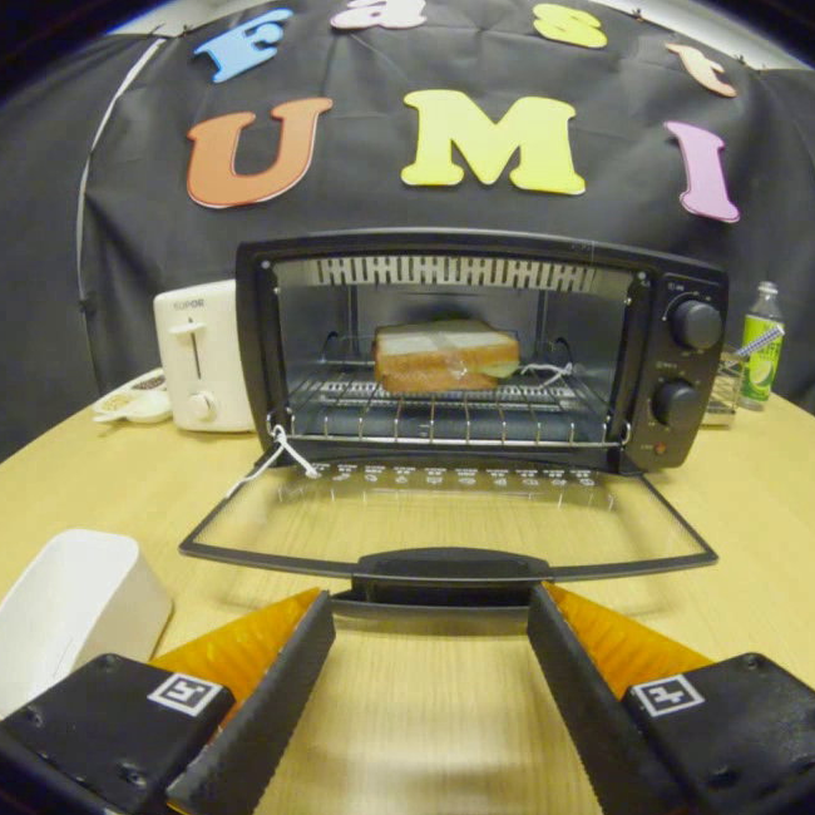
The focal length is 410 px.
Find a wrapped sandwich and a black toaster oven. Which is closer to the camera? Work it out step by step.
Wrapped sandwich: at (446, 354), depth ≈ 27.9 cm
Black toaster oven: at (685, 356), depth ≈ 24.6 cm
Depths: 24.6 < 27.9
Closer to the camera: black toaster oven
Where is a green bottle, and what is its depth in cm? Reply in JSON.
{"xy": [761, 346], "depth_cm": 34.0}
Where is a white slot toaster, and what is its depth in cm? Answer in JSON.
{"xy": [199, 354], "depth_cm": 32.6}
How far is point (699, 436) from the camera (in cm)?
40.6
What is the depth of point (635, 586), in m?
0.207
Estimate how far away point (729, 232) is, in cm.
61.3
